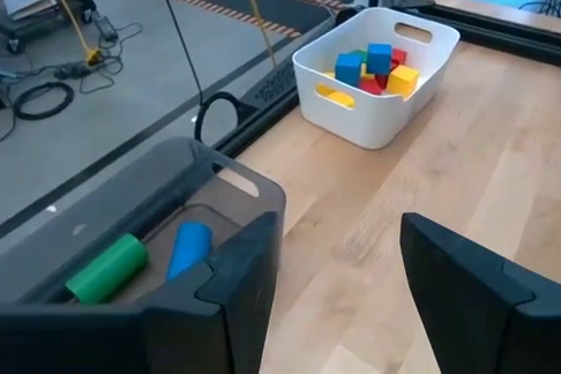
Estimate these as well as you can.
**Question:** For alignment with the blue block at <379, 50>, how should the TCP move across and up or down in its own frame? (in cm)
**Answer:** 8.3 cm to the right, then 3.7 cm up

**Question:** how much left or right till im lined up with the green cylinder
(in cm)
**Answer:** 16.5 cm to the left

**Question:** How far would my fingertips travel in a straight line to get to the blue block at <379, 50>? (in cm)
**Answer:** 41.1 cm

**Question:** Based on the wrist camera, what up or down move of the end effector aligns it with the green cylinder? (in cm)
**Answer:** 12.3 cm down

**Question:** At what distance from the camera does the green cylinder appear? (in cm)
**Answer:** 30.8 cm

